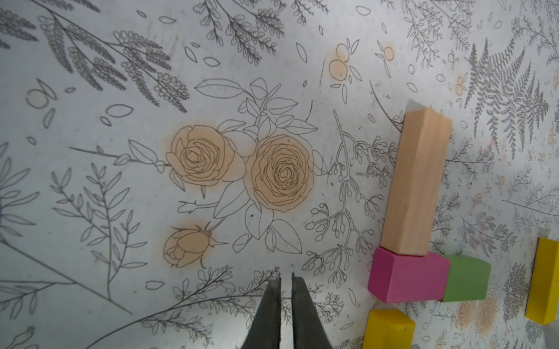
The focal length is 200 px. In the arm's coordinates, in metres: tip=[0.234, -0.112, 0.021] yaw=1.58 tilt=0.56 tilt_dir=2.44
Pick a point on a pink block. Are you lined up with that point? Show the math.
Pink block: pixel (408, 283)
Spot straight below the gripper: (273, 273)
Gap right in the picture ≈ 0.086 m
Gap up in the picture ≈ -0.017 m
Picture right, in the arm's axes = (cos(yaw), sin(yaw)) = (cos(1.58), sin(1.58)) = (-0.009, 1.000)
Picture up, in the arm's axes = (-sin(yaw), cos(yaw)) = (-1.000, -0.009)
Move = gap right · picture right + gap up · picture up = 0.086 · (-0.009, 1.000) + (-0.017) · (-1.000, -0.009) = (0.016, 0.086) m
New position = tip + move = (0.234, -0.112) + (0.016, 0.086) = (0.250, -0.026) m
Distance to move = √(0.016² + 0.086²) = 0.087 m
Lined up (within 0.02 m)? 0.087 ≥ 0.02, so no
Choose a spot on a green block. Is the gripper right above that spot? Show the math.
Green block: pixel (467, 279)
Spot straight below the gripper: (273, 273)
Gap right in the picture ≈ 0.157 m
Gap up in the picture ≈ -0.030 m
Picture right, in the arm's axes = (cos(yaw), sin(yaw)) = (cos(1.58), sin(1.58)) = (-0.009, 1.000)
Picture up, in the arm's axes = (-sin(yaw), cos(yaw)) = (-1.000, -0.009)
Move = gap right · picture right + gap up · picture up = 0.157 · (-0.009, 1.000) + (-0.030) · (-1.000, -0.009) = (0.029, 0.157) m
New position = tip + move = (0.234, -0.112) + (0.029, 0.157) = (0.263, 0.045) m
Distance to move = √(0.029² + 0.157²) = 0.160 m
Lined up (within 0.02 m)? 0.160 ≥ 0.02, so no
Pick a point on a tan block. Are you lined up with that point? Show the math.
Tan block: pixel (415, 187)
Spot straight below the gripper: (273, 273)
Gap right in the picture ≈ 0.088 m
Gap up in the picture ≈ 0.041 m
Picture right, in the arm's axes = (cos(yaw), sin(yaw)) = (cos(1.58), sin(1.58)) = (-0.009, 1.000)
Picture up, in the arm's axes = (-sin(yaw), cos(yaw)) = (-1.000, -0.009)
Move = gap right · picture right + gap up · picture up = 0.088 · (-0.009, 1.000) + 0.041 · (-1.000, -0.009) = (-0.042, 0.088) m
New position = tip + move = (0.234, -0.112) + (-0.042, 0.088) = (0.192, -0.024) m
Distance to move = √((-0.042)² + 0.088²) = 0.098 m
Lined up (within 0.02 m)? 0.098 ≥ 0.02, so no
